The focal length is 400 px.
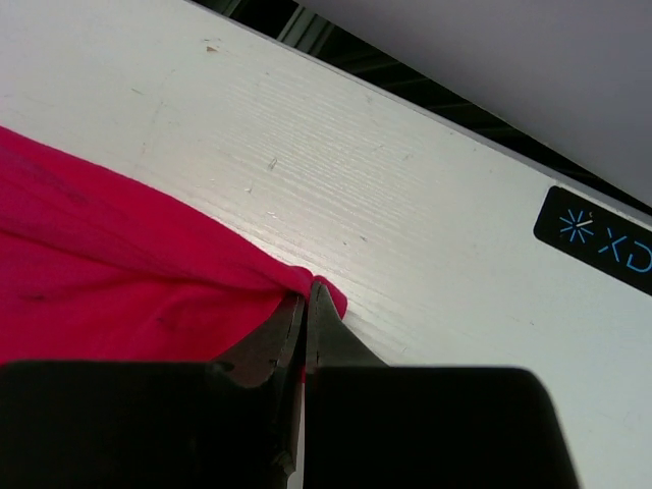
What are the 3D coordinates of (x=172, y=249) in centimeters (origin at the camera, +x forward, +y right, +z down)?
(19.0, -7.3, -0.1)

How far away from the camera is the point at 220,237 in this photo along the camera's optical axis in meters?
0.194

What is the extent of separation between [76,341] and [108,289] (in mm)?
28

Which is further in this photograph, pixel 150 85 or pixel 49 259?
pixel 150 85

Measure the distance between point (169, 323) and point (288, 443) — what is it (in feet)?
0.451

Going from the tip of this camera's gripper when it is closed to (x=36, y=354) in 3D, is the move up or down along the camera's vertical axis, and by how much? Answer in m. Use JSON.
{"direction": "down", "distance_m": 0.033}

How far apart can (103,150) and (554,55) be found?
0.235m

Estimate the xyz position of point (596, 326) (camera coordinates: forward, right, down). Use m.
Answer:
(0.205, 0.140, 0.039)

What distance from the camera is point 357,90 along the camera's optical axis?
0.753 ft

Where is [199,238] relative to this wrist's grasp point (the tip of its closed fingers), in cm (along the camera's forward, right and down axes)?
(4.4, -5.5, -2.2)

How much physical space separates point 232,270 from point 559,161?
0.206m

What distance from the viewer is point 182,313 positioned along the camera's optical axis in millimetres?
190

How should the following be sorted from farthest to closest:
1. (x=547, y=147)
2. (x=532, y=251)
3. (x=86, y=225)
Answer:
(x=547, y=147)
(x=532, y=251)
(x=86, y=225)

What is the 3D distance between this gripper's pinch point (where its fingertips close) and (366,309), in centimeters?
6.0

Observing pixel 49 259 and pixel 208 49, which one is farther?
pixel 208 49

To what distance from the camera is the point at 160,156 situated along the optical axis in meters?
0.215

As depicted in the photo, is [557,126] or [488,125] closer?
[557,126]

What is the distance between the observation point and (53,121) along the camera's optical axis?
0.217 m

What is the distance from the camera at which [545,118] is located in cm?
22.5

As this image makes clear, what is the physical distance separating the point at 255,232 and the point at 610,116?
0.191m

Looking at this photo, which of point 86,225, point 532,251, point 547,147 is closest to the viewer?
point 86,225

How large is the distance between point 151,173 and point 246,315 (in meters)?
0.093

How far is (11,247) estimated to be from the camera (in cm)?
19.4

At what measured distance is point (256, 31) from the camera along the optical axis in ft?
0.807

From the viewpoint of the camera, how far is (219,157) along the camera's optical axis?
0.711ft

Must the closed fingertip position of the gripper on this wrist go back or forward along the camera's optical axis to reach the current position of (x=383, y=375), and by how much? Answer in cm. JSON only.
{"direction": "back", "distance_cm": 11.6}

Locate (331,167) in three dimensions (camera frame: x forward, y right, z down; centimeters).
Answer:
(21.8, 0.3, -4.5)
